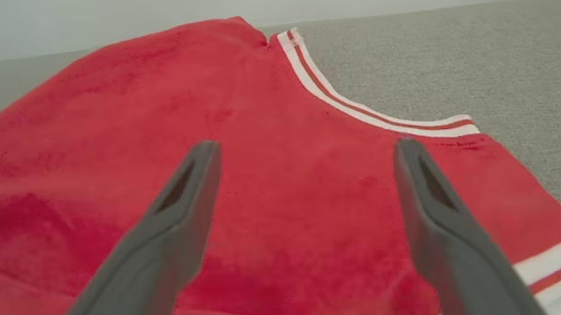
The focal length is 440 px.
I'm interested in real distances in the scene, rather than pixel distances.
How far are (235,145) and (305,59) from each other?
97 millimetres

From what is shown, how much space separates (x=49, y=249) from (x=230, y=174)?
8.6 centimetres

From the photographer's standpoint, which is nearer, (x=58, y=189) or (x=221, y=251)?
(x=221, y=251)

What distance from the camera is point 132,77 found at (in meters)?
0.267

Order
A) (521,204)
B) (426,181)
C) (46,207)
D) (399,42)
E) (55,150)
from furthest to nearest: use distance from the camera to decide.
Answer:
(399,42), (55,150), (46,207), (521,204), (426,181)

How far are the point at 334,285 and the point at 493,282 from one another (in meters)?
0.108

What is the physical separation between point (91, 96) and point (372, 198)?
0.552 ft

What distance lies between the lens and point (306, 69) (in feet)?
0.957

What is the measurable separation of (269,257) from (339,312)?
0.038m

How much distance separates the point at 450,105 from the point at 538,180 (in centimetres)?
7.3

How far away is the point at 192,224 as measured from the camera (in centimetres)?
9.3

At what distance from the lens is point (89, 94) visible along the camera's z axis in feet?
0.840

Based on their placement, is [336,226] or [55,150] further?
[55,150]

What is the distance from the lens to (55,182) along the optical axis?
0.215 m

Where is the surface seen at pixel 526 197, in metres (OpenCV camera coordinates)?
(0.107, 0.018, 0.179)

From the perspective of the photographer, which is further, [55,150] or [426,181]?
[55,150]

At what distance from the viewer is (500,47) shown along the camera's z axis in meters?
0.310

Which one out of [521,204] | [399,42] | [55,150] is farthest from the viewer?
[399,42]

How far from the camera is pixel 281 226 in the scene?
19.6cm

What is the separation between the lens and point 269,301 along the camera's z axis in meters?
0.173

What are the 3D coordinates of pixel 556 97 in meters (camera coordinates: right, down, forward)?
(0.169, -0.036, 0.248)

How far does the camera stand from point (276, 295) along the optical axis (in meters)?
0.173

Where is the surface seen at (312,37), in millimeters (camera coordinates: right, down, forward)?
(29, -105, 375)
